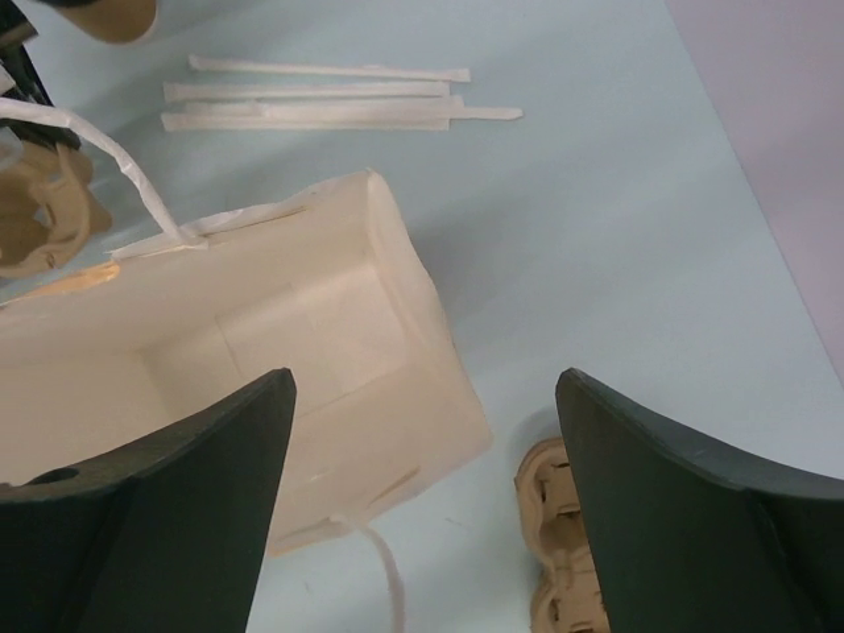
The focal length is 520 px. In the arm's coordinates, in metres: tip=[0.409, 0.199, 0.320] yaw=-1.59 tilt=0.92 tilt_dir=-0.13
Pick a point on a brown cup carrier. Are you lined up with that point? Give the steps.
Brown cup carrier: pixel (567, 605)
Going straight down, the gripper lands at: (375, 348)
Offset right in the picture ≈ 0.163 m
Offset up in the picture ≈ -0.223 m
Picture right, in the arm's axes = (cos(yaw), sin(yaw)) = (cos(-1.59), sin(-1.59)) = (-0.019, -1.000)
Picture up, in the arm's axes = (-sin(yaw), cos(yaw)) = (1.000, -0.019)
Move = offset right * picture right + offset up * picture up = 0.163 * (-0.019, -1.000) + (-0.223) * (1.000, -0.019) = (-0.226, -0.159) m
Goal = tip + move = (0.409, 0.199) + (-0.226, -0.159) = (0.183, 0.040) m
Length of the move = sqrt((-0.226)^2 + (-0.159)^2) = 0.276 m
Lined up (within 0.02 m)? 0.276 >= 0.02, so no
